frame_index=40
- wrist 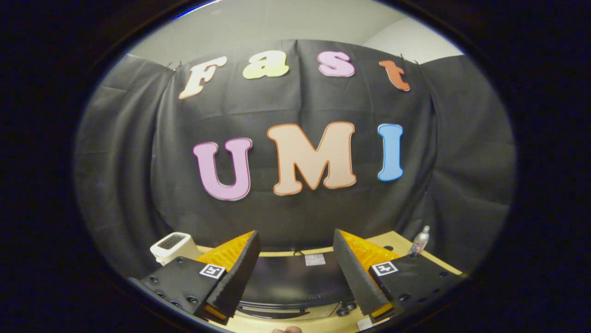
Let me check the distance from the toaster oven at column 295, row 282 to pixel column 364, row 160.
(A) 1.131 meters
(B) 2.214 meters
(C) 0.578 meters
(C)
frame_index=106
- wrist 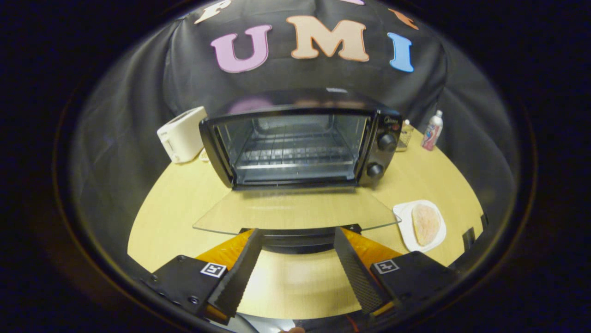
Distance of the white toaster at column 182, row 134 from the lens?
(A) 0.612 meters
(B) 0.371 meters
(B)
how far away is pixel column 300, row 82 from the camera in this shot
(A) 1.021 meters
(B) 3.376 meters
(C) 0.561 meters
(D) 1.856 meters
(C)
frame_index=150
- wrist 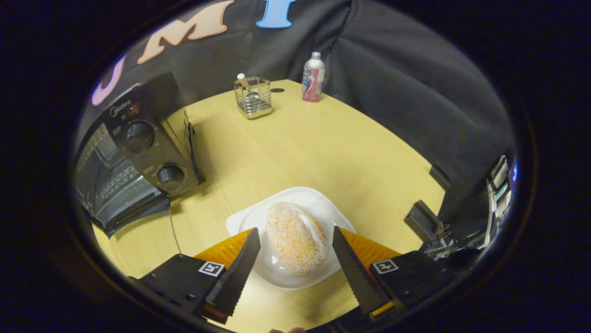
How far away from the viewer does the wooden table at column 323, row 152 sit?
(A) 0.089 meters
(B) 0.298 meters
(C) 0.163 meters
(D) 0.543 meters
(B)
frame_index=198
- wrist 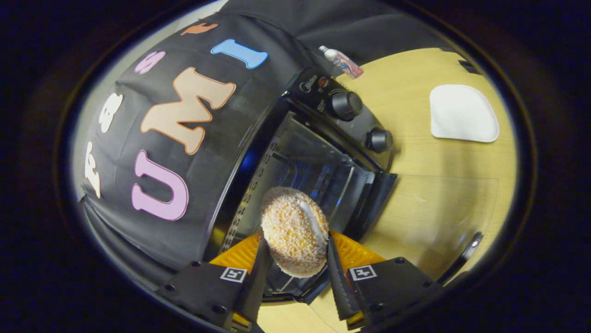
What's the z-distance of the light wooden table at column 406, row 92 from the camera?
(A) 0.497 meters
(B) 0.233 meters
(B)
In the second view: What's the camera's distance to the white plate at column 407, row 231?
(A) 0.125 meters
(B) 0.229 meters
(B)
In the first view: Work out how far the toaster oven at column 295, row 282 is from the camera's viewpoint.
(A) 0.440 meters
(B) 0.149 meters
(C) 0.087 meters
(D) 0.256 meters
(D)
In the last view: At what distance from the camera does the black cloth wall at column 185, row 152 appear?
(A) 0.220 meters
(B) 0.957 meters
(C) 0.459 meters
(C)
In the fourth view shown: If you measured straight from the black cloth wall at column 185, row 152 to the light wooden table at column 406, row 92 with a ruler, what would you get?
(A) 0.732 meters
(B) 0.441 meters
(A)
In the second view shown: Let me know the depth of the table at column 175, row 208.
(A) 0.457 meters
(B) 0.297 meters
(B)
